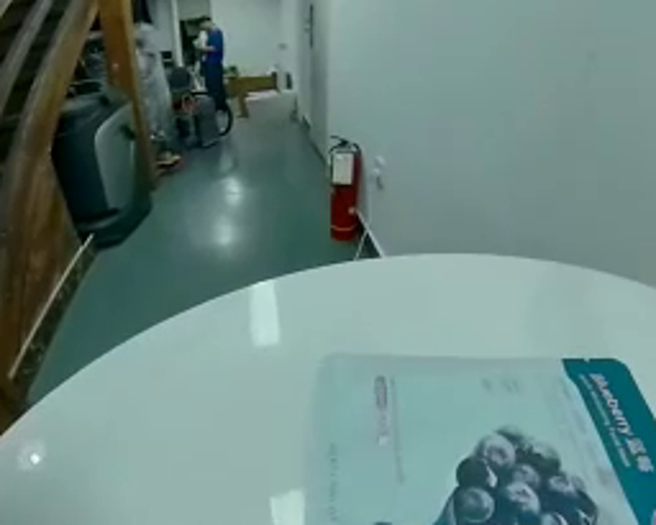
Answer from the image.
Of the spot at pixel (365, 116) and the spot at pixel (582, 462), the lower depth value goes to the spot at pixel (582, 462).
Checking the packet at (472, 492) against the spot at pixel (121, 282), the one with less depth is the packet at (472, 492).
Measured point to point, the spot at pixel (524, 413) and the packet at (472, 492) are 4.3cm apart.
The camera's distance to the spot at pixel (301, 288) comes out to 21.8cm.
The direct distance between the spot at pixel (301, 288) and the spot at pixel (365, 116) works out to 155.0cm.
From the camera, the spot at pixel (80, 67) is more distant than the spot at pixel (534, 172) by 146.8cm.
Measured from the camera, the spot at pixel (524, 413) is 13.0cm away.
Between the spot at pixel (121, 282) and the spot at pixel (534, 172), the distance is 168.9cm.
